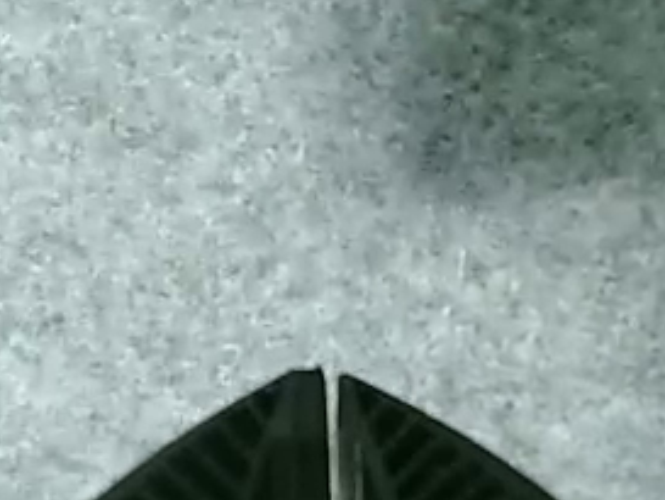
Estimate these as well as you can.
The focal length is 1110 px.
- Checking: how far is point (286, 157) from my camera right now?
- The camera is 5 inches from point (286, 157).
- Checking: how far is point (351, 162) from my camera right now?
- The camera is 5 inches from point (351, 162).
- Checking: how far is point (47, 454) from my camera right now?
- The camera is 6 inches from point (47, 454).
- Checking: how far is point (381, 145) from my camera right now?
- The camera is 5 inches from point (381, 145).
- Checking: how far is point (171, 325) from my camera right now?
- The camera is 6 inches from point (171, 325).
